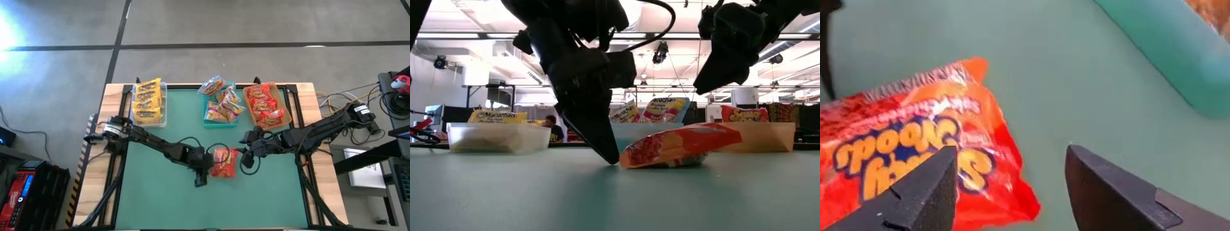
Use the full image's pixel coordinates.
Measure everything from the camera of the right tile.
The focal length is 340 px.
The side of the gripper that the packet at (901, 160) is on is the left.
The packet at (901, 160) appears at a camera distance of 18.1 cm.
